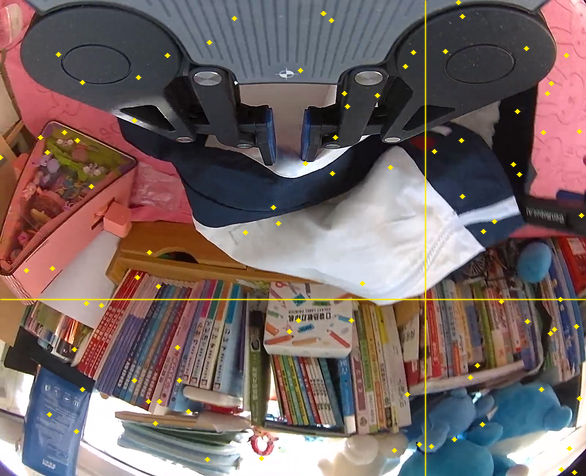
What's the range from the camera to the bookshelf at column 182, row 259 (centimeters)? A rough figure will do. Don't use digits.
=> forty-one centimetres
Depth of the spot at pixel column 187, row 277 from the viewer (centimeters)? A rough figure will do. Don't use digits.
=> forty-two centimetres
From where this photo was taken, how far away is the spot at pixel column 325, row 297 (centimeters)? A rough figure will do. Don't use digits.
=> thirty-six centimetres
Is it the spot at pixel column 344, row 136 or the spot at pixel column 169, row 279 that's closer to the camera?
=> the spot at pixel column 344, row 136
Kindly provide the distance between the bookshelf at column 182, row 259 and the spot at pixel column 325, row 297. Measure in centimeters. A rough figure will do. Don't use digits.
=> twenty-three centimetres
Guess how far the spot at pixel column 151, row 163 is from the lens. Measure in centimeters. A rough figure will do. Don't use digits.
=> thirty-five centimetres
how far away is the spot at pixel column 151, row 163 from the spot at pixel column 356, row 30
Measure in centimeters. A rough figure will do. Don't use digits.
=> thirty-seven centimetres
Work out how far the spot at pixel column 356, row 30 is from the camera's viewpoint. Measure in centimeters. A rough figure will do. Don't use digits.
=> four centimetres
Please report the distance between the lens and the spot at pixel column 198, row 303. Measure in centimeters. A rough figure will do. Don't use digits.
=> thirty-nine centimetres
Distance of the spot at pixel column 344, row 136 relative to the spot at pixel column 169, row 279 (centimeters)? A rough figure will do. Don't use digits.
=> forty-three centimetres
